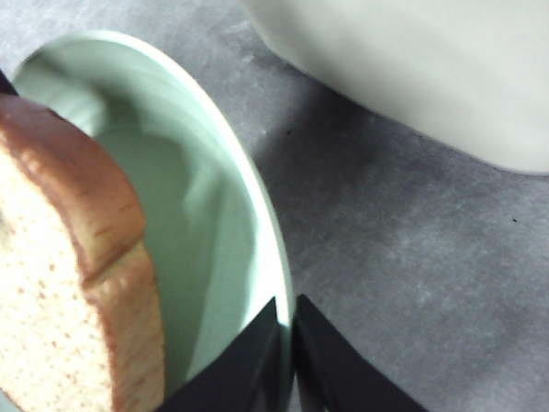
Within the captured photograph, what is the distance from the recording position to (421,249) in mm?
227

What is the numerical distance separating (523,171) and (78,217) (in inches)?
7.72

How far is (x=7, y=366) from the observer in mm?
184

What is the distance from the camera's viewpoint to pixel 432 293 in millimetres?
218

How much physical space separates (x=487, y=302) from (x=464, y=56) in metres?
0.125

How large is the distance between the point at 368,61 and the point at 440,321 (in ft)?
0.446

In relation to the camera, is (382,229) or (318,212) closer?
(382,229)

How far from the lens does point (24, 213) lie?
15.8cm

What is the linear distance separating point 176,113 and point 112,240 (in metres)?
0.052

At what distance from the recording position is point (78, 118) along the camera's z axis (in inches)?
6.86

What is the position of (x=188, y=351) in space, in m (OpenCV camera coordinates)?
(-0.036, 0.061, 0.174)

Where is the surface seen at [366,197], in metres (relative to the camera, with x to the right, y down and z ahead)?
(0.056, -0.005, 0.250)

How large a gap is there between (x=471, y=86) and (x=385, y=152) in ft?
0.321

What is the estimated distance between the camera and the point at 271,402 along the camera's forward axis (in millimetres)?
97

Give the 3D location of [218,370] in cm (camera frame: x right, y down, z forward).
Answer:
(-1.1, 3.2, 8.1)

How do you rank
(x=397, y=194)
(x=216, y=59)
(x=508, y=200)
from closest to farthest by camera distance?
(x=508, y=200) → (x=397, y=194) → (x=216, y=59)

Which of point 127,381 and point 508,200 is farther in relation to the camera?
point 508,200

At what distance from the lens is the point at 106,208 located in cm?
15.2

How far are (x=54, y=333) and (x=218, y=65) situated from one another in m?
0.252

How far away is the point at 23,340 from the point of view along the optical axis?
0.578 feet

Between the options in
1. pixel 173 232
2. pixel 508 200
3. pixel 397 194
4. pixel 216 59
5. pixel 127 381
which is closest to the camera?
pixel 127 381

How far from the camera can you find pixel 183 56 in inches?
14.76

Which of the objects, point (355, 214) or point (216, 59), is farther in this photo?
point (216, 59)
